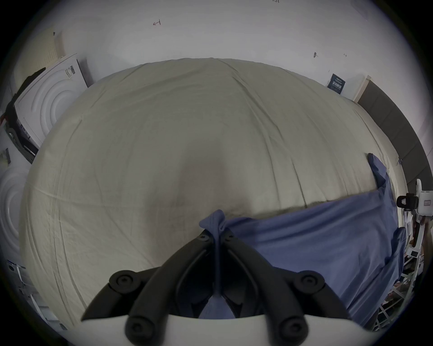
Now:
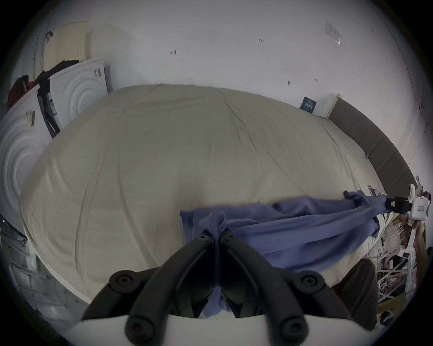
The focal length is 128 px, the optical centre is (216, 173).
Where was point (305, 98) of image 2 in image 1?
[333, 75]
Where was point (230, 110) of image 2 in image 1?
[242, 95]
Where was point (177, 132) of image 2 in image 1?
[125, 176]
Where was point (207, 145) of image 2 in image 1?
[186, 224]
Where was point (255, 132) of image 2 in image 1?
[298, 152]
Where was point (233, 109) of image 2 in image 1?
[248, 92]
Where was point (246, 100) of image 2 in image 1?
[265, 75]
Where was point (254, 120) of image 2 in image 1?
[288, 116]
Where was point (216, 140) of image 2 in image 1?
[208, 203]
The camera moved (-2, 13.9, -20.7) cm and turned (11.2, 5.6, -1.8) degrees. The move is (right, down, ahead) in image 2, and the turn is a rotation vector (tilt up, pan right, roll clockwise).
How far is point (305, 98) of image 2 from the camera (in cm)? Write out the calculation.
Match in image 1: (333, 75)
Lens distortion: too large to triangulate
Depth by eye: about 90.8 cm
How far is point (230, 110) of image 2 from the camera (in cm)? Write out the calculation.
Match in image 1: (242, 95)
Lens distortion: too large to triangulate
Depth by eye: about 47.7 cm
